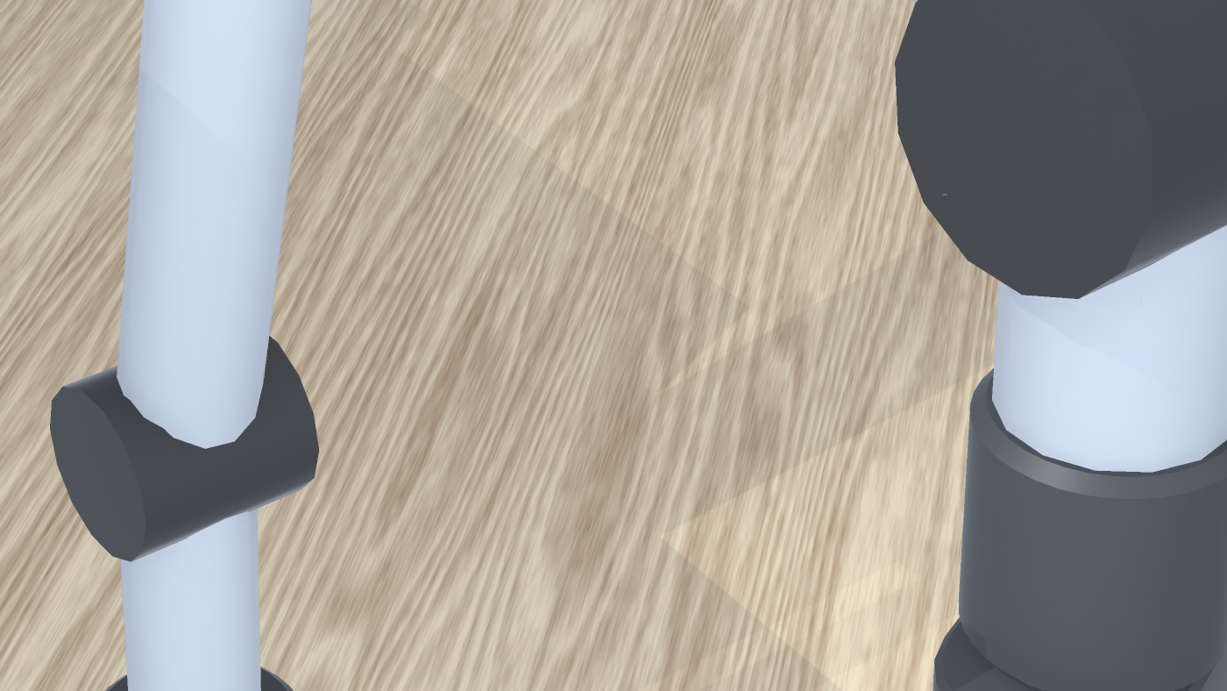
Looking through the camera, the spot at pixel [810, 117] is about 141.2 cm away.
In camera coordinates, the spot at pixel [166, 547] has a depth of 88.0 cm.
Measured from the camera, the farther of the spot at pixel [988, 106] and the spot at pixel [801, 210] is the spot at pixel [801, 210].
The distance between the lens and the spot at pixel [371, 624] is 105.8 cm.
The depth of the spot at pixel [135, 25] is 144.8 cm.
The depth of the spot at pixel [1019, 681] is 53.0 cm.
